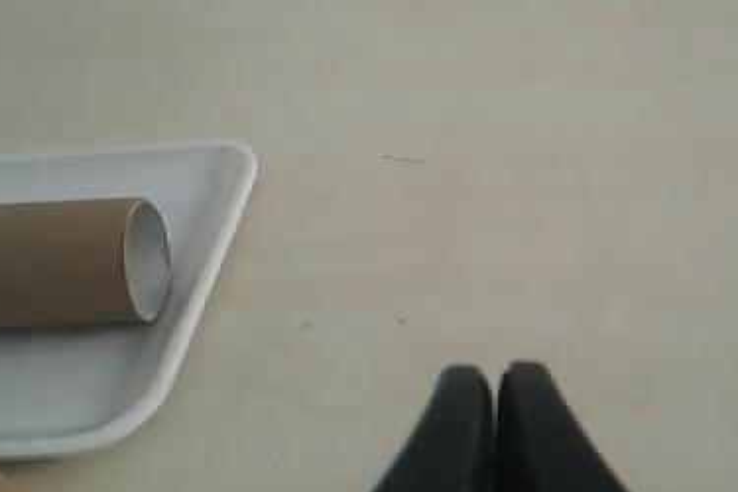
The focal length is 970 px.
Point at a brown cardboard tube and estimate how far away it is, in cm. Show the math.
Location: (56, 264)
Edge pixels: (18, 202), (24, 326)
Apparent size = √((24 − 18)² + (326 − 202)²) = 124 px
True size ≈ 5.0 cm
Depth = focal length × true size / apparent size = 970 × 5.0 / 124 = 39.1 cm
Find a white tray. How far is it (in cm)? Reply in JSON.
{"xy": [34, 394], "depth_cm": 37.7}
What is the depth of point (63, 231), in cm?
37.8
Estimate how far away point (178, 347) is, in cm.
37.8
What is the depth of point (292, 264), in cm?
42.7
